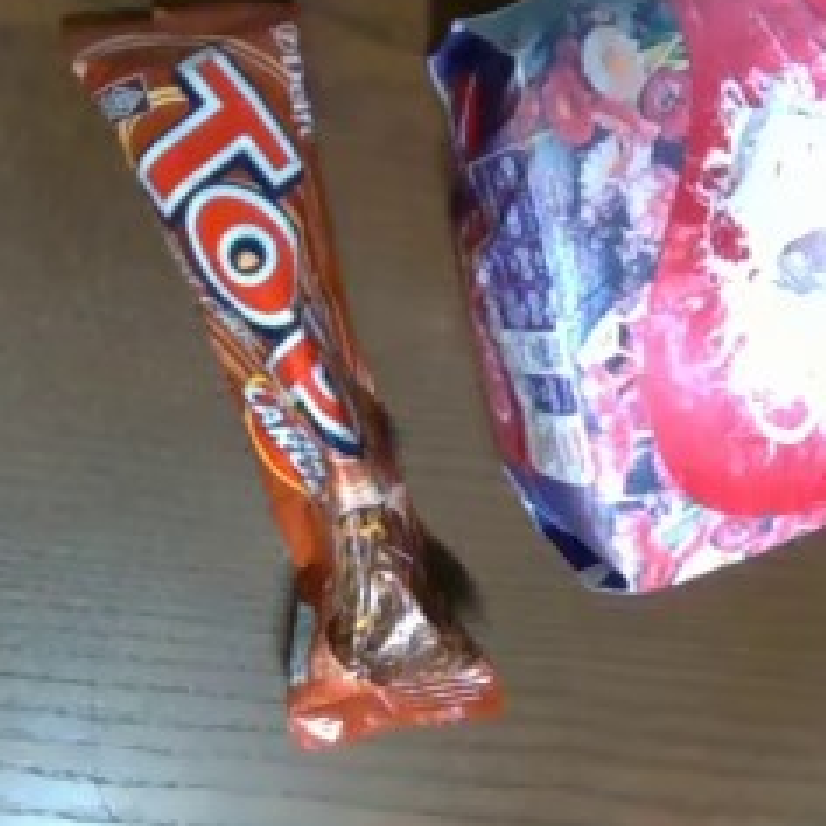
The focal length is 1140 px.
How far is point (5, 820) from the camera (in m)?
0.274
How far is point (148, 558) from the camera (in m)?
0.273
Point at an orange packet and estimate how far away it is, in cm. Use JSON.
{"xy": [190, 75], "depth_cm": 23.4}
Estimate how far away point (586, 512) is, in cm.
24.9
